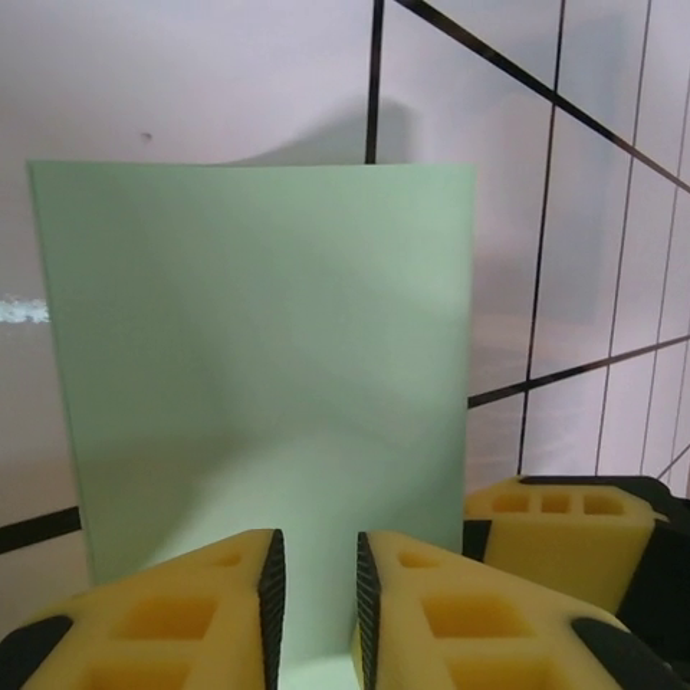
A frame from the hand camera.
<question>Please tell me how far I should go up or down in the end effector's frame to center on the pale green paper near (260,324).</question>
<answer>2.8 centimeters up</answer>
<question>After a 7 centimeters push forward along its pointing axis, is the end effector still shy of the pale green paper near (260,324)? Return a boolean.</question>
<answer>false</answer>
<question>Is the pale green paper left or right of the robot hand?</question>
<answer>left</answer>
